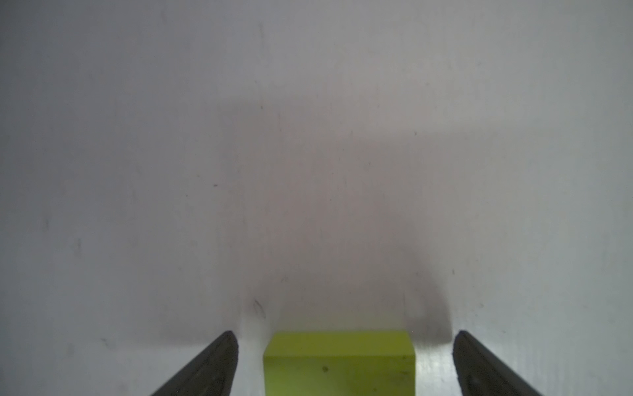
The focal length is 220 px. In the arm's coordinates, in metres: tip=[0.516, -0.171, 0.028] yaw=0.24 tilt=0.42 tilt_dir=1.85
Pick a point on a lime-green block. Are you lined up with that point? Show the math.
Lime-green block: at (339, 363)
Where the gripper would land: (334, 335)
Gap right in the image ≈ 0.002 m
Gap up in the image ≈ -0.005 m
Image right, in the arm's axes = (cos(yaw), sin(yaw)) = (cos(0.24), sin(0.24)) = (0.971, 0.238)
Image up, in the arm's axes = (-sin(yaw), cos(yaw)) = (-0.238, 0.971)
Move = gap right × image right + gap up × image up = 0.002 × (0.971, 0.238) + (-0.005) × (-0.238, 0.971) = (0.003, -0.004) m
Target = tip + move = (0.516, -0.171) + (0.003, -0.004) = (0.519, -0.175) m
Length of the move = √(0.003² + (-0.004)²) = 0.005 m
Lined up (within 0.02 m)? 0.005 < 0.02, so yes
